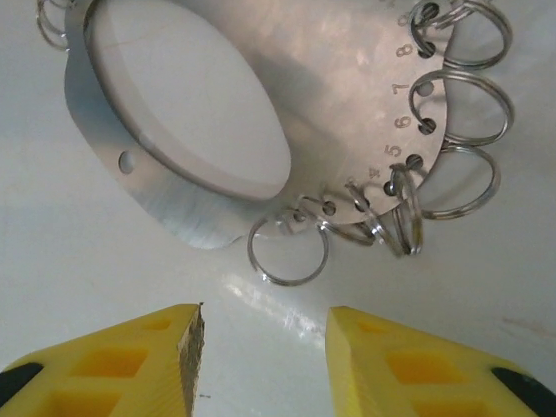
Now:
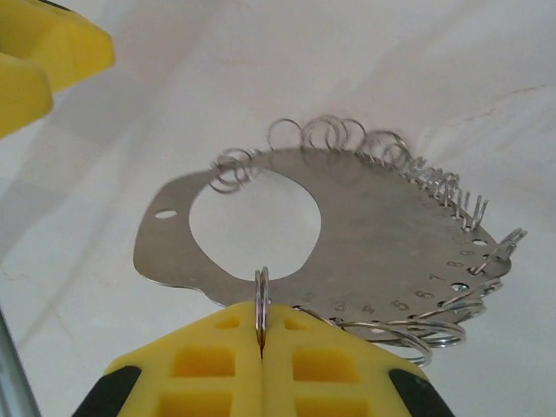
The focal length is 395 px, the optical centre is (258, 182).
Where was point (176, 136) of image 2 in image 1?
[7, 54]
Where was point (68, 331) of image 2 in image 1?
out of view
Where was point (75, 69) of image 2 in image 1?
out of view
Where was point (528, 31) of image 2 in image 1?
out of view
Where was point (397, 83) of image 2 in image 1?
out of view
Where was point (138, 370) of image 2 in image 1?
on the gripper
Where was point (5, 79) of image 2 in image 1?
out of view
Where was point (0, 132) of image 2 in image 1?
out of view
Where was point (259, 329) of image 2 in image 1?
on the gripper
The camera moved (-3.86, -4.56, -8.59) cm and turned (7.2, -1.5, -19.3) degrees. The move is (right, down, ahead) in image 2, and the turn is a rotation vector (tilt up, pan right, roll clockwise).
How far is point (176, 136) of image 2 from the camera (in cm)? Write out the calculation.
In image 1: (7, 54)
Lens distortion: small
Corrected for the turn = (7, 54) rotated by (-7.2, 1.5, 19.3) degrees = (76, 39)
Shift in x = 76 - 176 = -100 px
Pixels from centre = 76 - 258 = -182 px
Depth = (focal length · move right - pixels from centre · move ahead) / shift = (395 · (-3.86) - (-182) · (-8.59)) / (-100) = (-1524.7 - 1563.38) / (-100) = -3088.08 / (-100) = 30.9 cm
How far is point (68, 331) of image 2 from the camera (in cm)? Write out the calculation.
In image 1: out of view, so can't triangulate
Depth ≈ 30.7 cm
